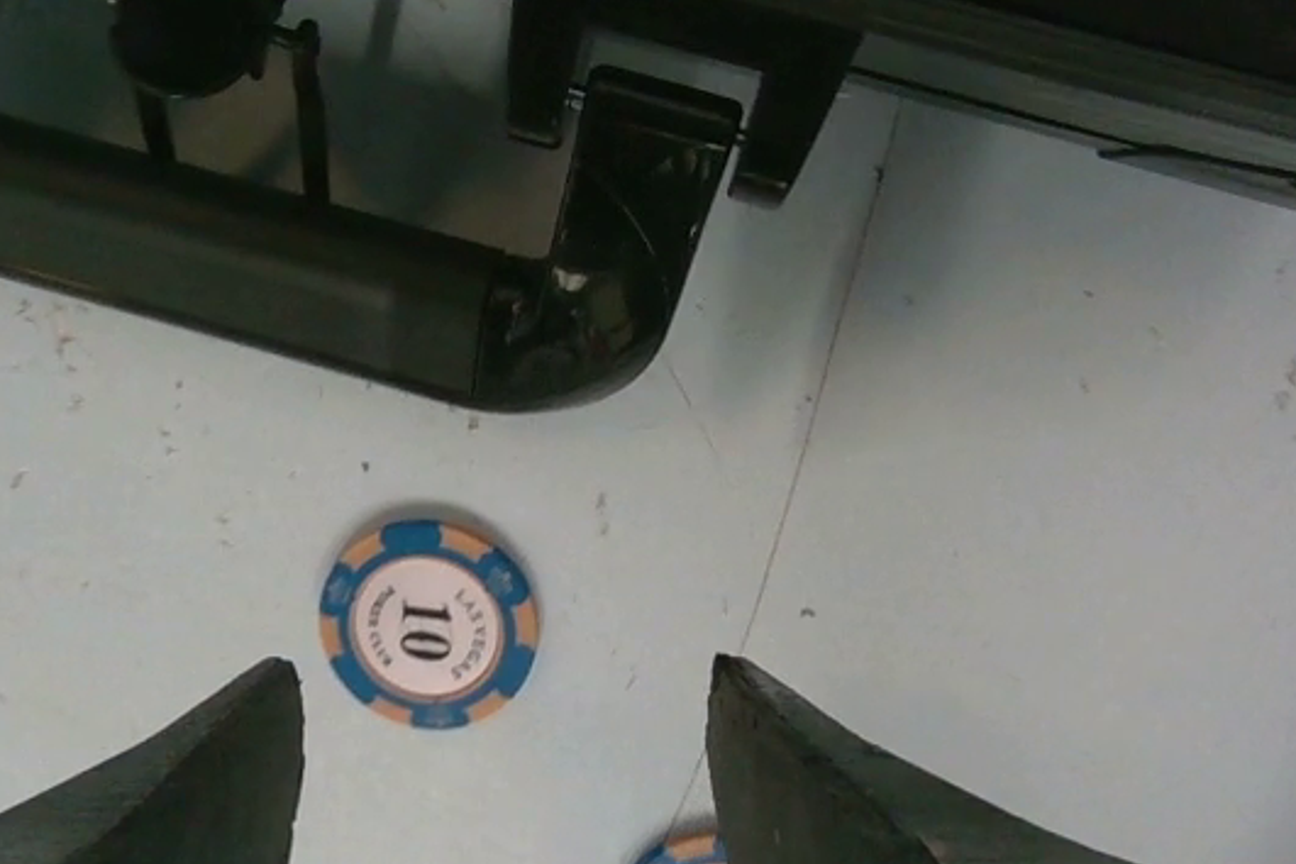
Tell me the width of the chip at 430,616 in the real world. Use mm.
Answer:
40
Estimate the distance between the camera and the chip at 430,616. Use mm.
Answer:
190
